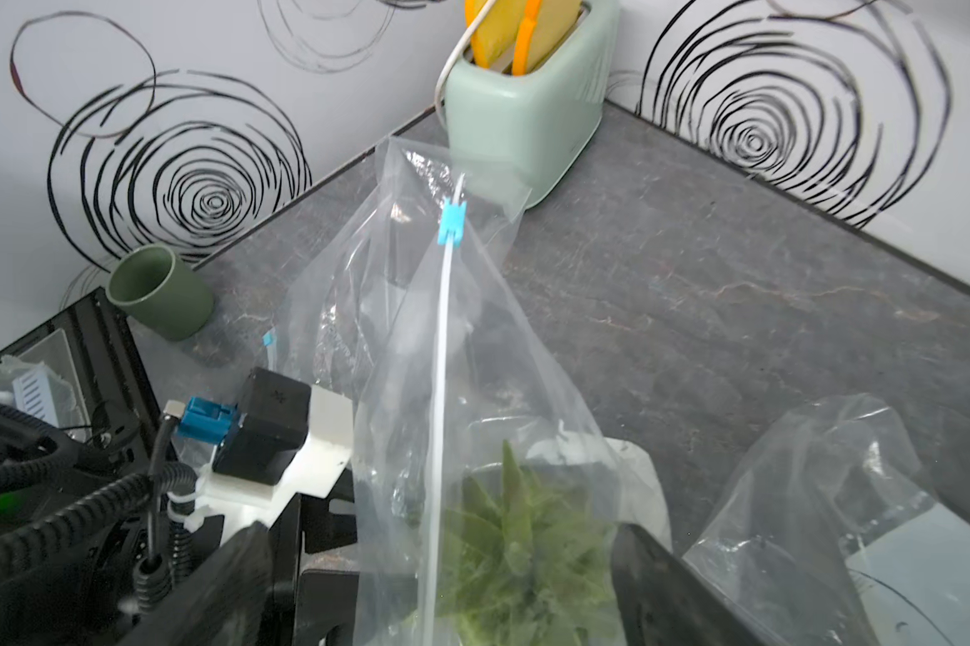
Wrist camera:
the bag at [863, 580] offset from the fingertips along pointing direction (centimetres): 11.6
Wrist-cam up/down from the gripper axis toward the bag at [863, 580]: down
